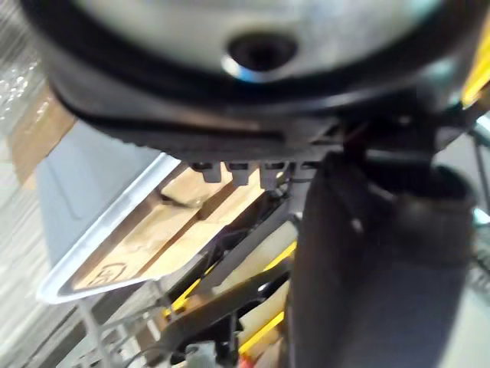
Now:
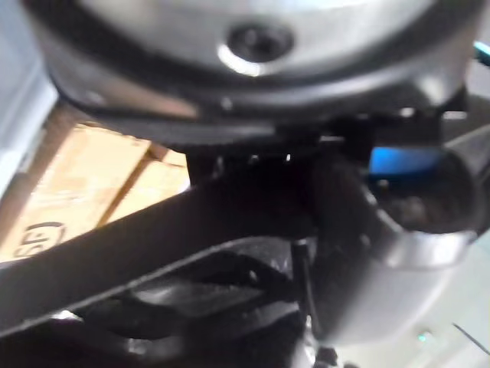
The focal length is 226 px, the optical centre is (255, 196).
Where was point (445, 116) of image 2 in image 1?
on the gripper
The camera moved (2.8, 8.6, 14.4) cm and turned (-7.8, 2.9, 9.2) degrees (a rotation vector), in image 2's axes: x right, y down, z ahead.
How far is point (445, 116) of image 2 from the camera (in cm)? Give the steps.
In image 1: it moves with the camera, so can't triangulate
Depth by eye ≈ 4.7 cm
